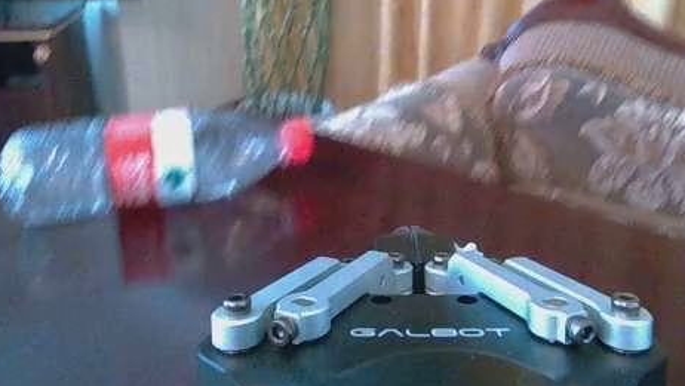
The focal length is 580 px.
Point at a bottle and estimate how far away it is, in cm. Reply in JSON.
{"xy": [77, 169], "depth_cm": 38.0}
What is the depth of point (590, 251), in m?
0.370
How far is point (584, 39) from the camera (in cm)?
148.2
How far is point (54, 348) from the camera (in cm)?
28.3
